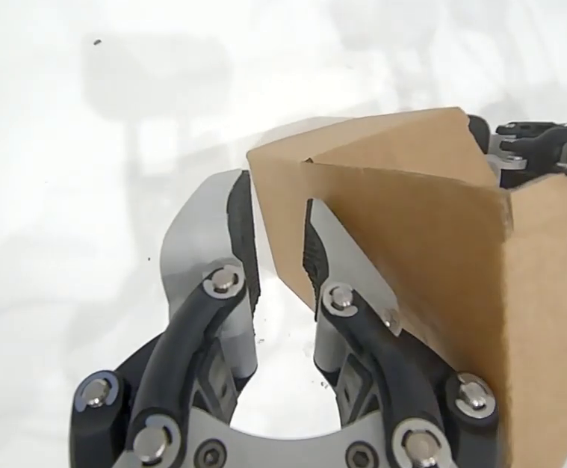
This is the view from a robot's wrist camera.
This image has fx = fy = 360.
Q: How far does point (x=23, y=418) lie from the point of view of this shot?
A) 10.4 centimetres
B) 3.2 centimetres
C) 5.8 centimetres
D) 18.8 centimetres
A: D) 18.8 centimetres
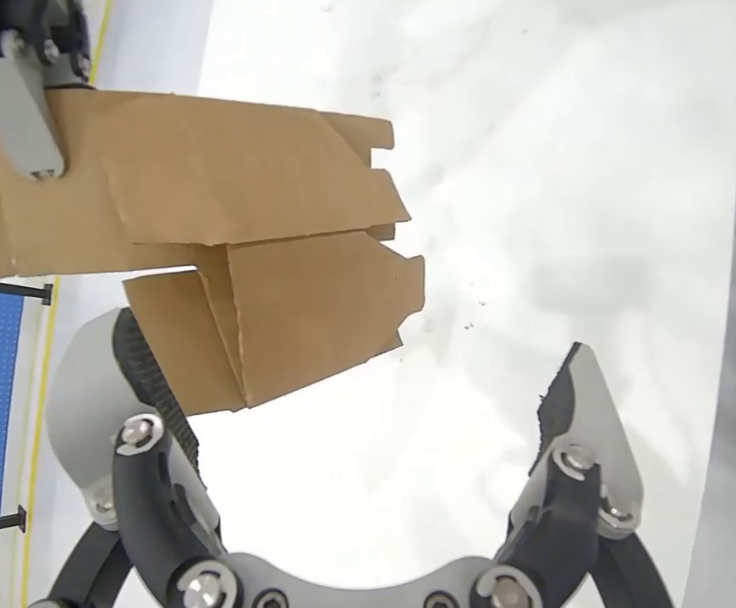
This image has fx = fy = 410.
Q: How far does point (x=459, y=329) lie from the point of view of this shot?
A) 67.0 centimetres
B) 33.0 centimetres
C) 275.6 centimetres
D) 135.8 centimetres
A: B) 33.0 centimetres
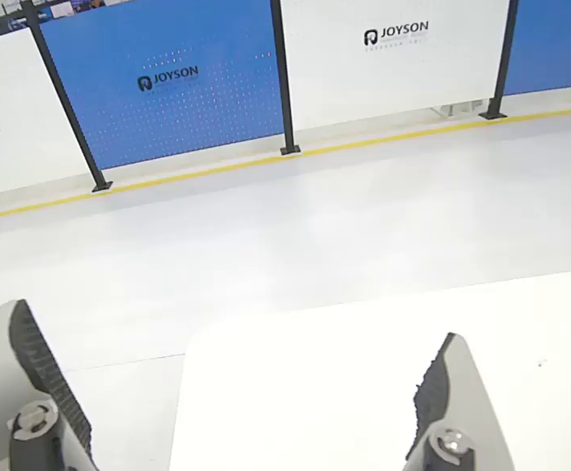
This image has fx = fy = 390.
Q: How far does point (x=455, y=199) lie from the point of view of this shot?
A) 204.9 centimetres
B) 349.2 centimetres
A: A) 204.9 centimetres
